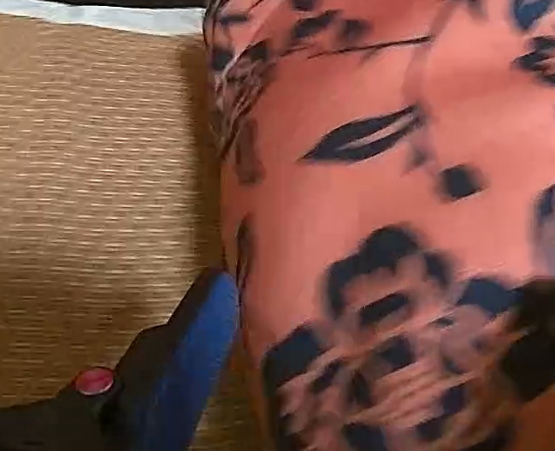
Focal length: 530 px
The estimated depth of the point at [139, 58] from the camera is 0.287 metres.
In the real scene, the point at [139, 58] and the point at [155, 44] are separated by 0.019 metres, point to point.
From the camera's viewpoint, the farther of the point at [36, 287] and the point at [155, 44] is the point at [155, 44].
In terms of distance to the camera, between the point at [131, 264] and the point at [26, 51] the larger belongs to the point at [26, 51].
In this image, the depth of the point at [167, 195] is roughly 0.241 metres.
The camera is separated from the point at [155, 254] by 0.221 metres.
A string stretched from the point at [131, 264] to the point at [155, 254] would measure 0.012 metres.
